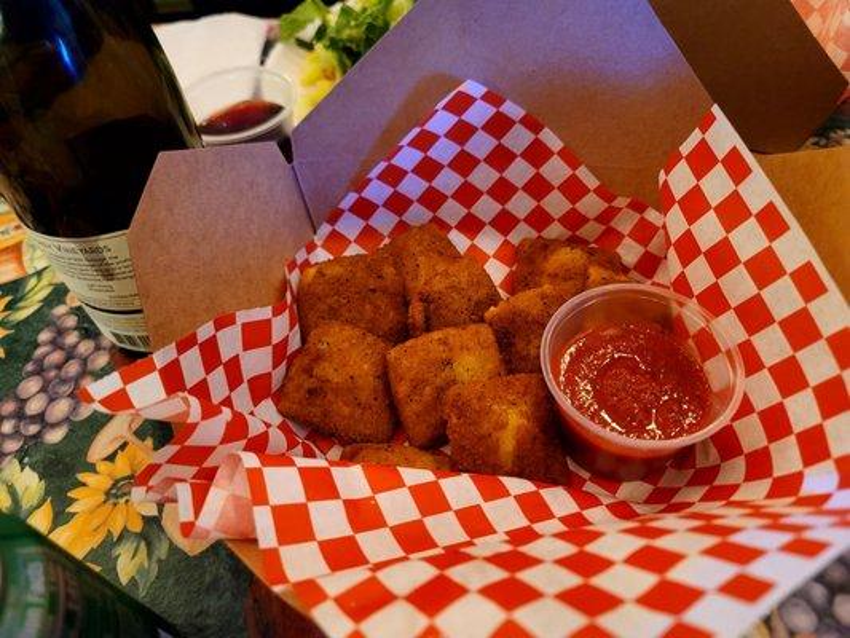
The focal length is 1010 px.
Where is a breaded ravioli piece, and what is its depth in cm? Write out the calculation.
Location: (506, 429)
Opposite edges: (447, 396), (566, 464)
Apparent size = √((566 - 447)² + (464 - 396)²) = 137 px
True size ≈ 4.9 cm
Depth = focal length × true size / apparent size = 1010 × 4.9 / 137 = 36.1 cm
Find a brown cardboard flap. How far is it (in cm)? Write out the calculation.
Location: (214, 235)
Opposite edges: (149, 330), (276, 147)
Apparent size = √((276 - 149)² + (330 - 147)²) = 223 px
True size ≈ 8.1 cm
Depth = focal length × true size / apparent size = 1010 × 8.1 / 223 = 36.7 cm
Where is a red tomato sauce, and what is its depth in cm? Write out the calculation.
Location: (635, 382)
Opposite edges: (562, 354), (707, 407)
Apparent size = √((707 - 562)² + (407 - 354)²) = 154 px
True size ≈ 5.5 cm
Depth = focal length × true size / apparent size = 1010 × 5.5 / 154 = 36.1 cm
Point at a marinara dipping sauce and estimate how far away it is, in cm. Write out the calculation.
Location: (638, 377)
Opposite edges: (541, 356), (740, 399)
Apparent size = √((740 - 541)² + (399 - 356)²) = 204 px
True size ≈ 7.3 cm
Depth = focal length × true size / apparent size = 1010 × 7.3 / 204 = 36.1 cm
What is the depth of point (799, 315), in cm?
32.2
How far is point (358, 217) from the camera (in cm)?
43.4
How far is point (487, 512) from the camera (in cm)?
33.0
